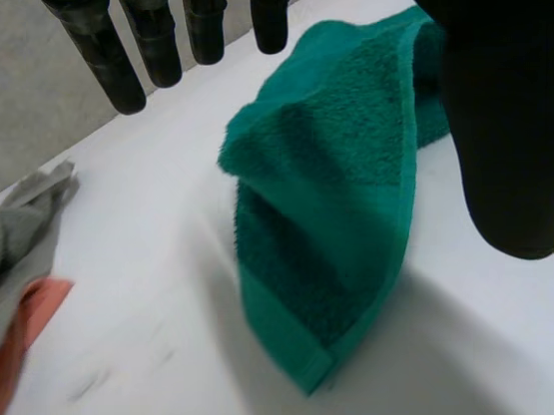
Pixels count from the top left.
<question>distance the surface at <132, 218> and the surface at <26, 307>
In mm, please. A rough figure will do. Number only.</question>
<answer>103</answer>
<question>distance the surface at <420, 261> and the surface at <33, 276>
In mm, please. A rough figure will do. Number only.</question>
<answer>320</answer>
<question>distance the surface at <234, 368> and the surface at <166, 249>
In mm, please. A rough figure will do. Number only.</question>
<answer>126</answer>
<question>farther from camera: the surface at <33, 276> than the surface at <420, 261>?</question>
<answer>Yes.</answer>
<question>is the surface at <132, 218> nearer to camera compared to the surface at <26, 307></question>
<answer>No.</answer>
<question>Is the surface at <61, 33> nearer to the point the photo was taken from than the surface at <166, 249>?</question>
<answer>No.</answer>
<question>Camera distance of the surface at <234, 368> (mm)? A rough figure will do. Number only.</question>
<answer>182</answer>
